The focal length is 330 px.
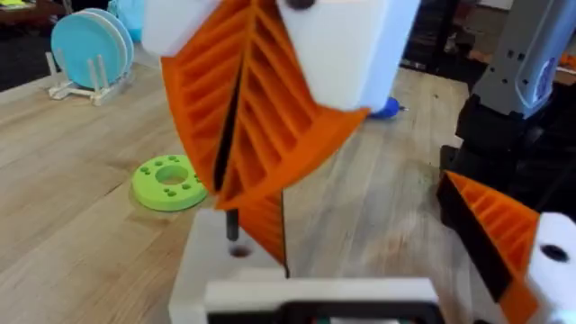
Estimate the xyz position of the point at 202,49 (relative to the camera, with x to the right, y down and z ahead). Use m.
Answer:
(-0.033, -0.046, 0.130)

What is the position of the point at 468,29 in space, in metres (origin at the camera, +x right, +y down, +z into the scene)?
(0.934, -0.695, 1.673)

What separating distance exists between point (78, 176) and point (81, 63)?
25.1 cm

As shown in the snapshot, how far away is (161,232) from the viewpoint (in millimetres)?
348

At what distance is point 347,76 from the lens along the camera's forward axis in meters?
0.096

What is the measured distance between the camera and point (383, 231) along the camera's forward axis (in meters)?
0.391

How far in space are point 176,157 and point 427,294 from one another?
1.234ft

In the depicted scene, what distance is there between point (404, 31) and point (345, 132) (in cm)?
3.5

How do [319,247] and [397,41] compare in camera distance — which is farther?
[319,247]

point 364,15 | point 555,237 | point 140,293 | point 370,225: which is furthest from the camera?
point 370,225

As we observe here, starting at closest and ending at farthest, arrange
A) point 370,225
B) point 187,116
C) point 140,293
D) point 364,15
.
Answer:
1. point 364,15
2. point 187,116
3. point 140,293
4. point 370,225

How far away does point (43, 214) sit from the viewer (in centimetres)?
34.9

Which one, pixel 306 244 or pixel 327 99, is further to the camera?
pixel 306 244

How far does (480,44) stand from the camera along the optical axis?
1590 mm

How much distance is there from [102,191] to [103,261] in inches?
4.08

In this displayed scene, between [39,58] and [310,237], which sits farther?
[39,58]

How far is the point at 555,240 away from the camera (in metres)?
0.173

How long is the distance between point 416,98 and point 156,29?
0.697 metres

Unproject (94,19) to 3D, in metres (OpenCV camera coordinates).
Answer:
(-0.303, -0.232, 0.521)

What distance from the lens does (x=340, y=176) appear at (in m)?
0.466

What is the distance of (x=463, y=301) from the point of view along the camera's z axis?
32.8 centimetres

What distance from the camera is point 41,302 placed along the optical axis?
0.275m

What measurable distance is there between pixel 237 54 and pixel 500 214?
0.171 m
